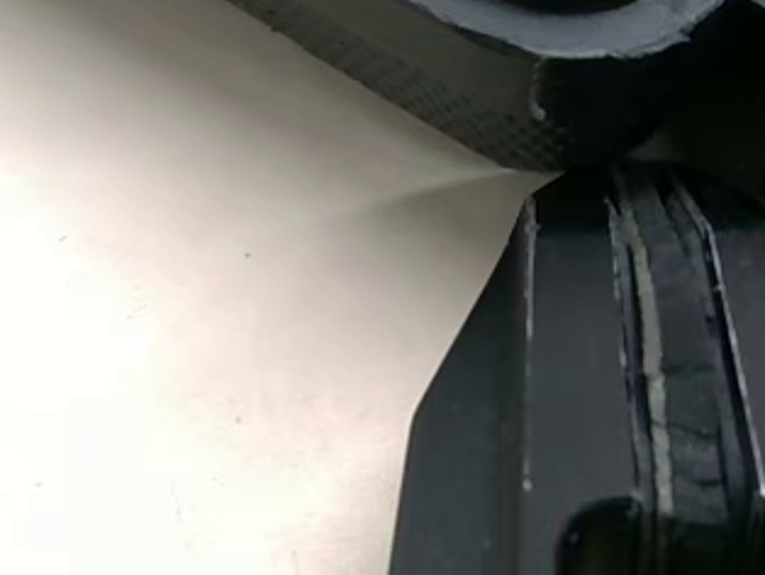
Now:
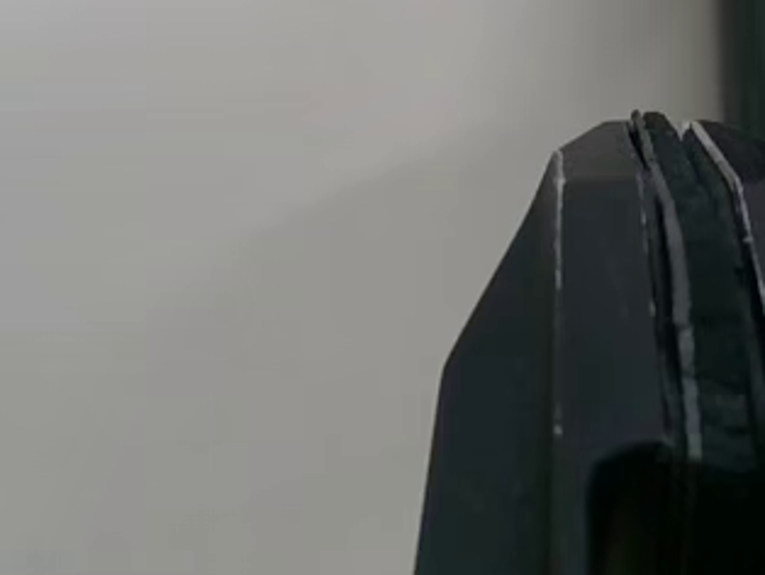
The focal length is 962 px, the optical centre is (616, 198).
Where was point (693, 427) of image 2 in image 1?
on the gripper
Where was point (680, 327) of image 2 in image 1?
on the gripper
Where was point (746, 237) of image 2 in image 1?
on the gripper
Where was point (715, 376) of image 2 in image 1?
on the gripper
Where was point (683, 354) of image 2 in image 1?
on the gripper
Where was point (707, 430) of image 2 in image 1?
on the gripper
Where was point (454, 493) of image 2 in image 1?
on the gripper
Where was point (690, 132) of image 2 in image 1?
on the gripper
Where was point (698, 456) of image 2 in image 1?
on the gripper
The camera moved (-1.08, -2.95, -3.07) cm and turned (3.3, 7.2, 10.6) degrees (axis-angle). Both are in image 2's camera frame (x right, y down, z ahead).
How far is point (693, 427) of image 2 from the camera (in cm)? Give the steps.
Same point in image 1: it moves with the camera, so can't triangulate
Depth by eye ≈ 5.7 cm
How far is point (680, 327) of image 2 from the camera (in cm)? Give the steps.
Same point in image 1: it moves with the camera, so can't triangulate
Depth by eye ≈ 6.2 cm
